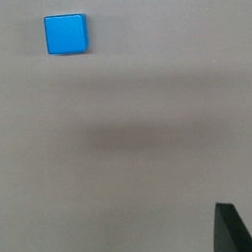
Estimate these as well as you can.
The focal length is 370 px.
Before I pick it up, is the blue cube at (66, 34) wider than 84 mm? No
